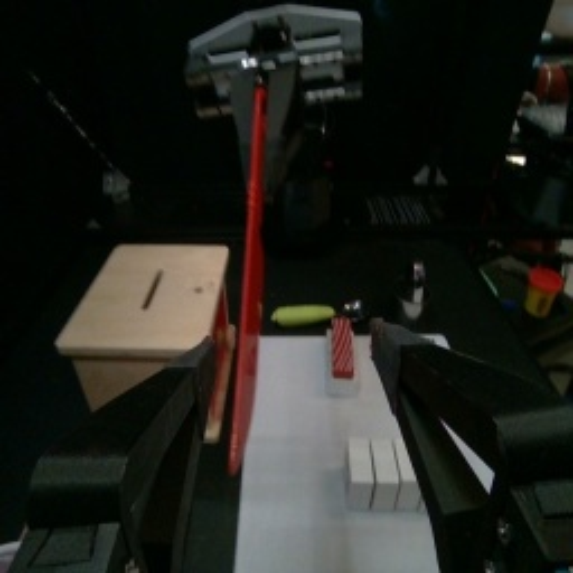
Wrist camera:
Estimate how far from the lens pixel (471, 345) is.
About 19.5 in from the camera.
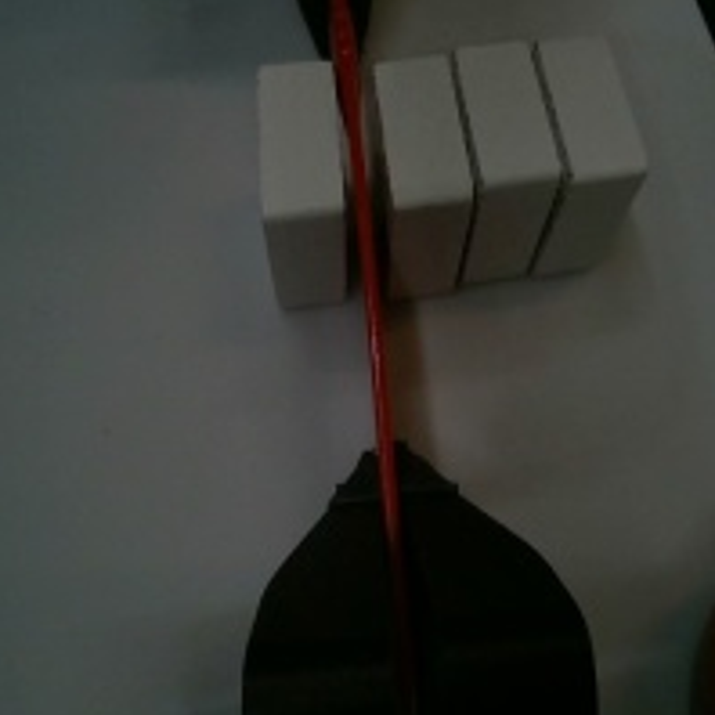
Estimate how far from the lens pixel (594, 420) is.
About 6.3 in from the camera.
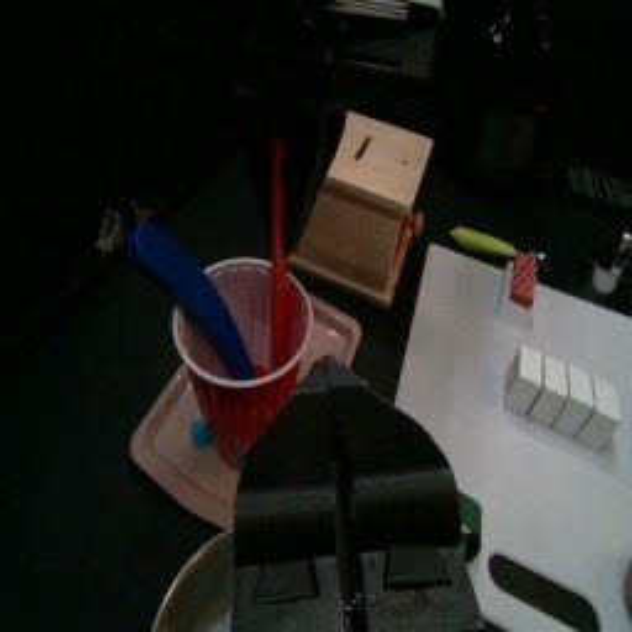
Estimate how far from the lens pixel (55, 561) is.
About 10.8 in from the camera.
